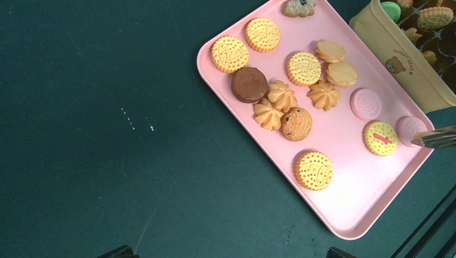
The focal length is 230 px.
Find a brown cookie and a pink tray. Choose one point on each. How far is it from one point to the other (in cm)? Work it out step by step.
Brown cookie: at (297, 119), depth: about 28.7 cm
Pink tray: at (349, 205), depth: about 29.6 cm
Gap across the image: about 12.9 cm
Depth gap = 29.6 - 28.7 = 0.9 cm
Total distance = sqrt(gap across the image^2 + depth gap^2) = sqrt(12.9^2 + 0.9^2) = 12.9 cm
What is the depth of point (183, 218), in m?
0.261
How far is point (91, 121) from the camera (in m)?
0.262
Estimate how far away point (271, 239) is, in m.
0.273
